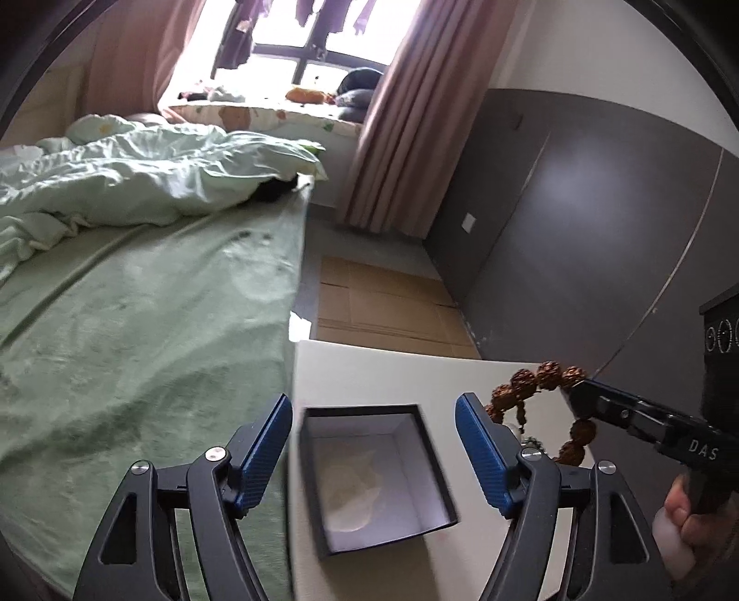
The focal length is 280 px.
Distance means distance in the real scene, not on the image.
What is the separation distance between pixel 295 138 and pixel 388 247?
86.5cm

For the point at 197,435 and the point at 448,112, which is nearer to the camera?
the point at 197,435

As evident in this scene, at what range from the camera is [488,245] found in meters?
1.184

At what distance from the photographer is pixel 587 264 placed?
0.679 meters

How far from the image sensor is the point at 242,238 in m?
0.470

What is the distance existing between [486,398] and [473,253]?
1.087m

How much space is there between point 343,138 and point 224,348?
1.515 metres

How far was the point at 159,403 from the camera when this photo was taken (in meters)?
0.209

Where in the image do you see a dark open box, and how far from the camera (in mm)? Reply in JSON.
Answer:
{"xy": [434, 467], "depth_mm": 208}

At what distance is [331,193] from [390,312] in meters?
0.898

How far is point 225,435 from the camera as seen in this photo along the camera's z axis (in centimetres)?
21.8

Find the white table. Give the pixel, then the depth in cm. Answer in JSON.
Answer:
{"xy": [369, 375], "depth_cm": 33.1}

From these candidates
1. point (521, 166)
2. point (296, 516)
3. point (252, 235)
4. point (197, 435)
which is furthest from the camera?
point (521, 166)

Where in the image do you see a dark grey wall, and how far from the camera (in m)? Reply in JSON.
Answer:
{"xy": [600, 231], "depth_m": 0.627}

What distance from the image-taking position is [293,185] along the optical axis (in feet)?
2.306

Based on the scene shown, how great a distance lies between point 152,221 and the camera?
0.407 meters

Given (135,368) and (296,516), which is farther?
(135,368)

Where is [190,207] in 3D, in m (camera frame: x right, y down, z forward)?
(-0.365, -0.228, 0.452)

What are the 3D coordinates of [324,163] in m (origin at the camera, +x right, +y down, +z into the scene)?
(-0.278, -0.912, 1.454)

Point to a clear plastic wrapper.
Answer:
[351,490]

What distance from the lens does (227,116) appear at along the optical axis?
1.141 meters
